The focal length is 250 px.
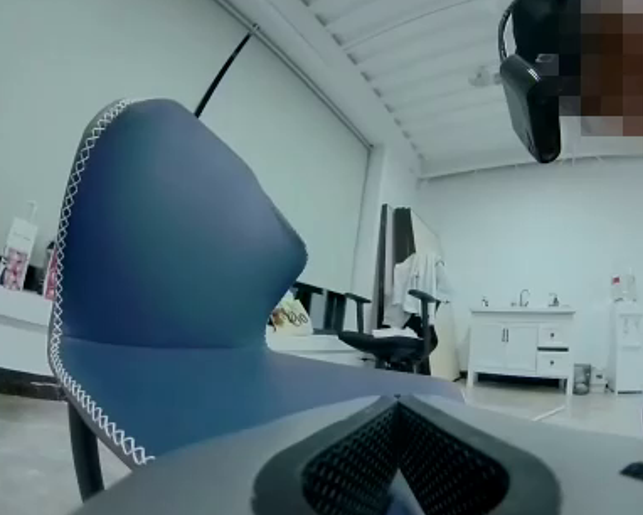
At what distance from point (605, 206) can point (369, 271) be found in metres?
3.03

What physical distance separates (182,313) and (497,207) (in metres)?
3.52

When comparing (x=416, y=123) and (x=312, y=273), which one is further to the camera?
(x=416, y=123)

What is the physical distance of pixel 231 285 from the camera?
480 mm

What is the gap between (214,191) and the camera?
18.37 inches

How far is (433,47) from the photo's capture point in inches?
73.87

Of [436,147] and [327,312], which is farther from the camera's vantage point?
[436,147]

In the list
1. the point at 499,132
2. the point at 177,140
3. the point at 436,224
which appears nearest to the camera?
the point at 177,140

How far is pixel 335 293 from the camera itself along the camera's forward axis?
2.43 m

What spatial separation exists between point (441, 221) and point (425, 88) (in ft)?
5.78

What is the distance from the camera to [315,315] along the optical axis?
229.0 cm

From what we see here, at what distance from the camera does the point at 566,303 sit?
6.278ft

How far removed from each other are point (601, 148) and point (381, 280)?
3374 mm

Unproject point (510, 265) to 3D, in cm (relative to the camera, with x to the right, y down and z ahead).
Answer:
(224.8, 6.5, 248.1)

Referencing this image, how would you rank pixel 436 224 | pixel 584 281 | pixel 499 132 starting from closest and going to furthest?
pixel 584 281, pixel 499 132, pixel 436 224

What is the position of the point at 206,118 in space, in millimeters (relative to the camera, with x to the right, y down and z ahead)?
(-799, -907, 1617)

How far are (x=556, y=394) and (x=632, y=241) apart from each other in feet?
6.82

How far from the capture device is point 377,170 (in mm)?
2872

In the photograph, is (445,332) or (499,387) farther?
(445,332)

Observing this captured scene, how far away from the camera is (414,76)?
2.25 metres

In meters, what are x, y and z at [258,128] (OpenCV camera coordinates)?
(-0.515, -0.977, 1.914)

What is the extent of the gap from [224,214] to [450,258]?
3.18 metres

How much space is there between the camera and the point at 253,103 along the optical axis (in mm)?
1878
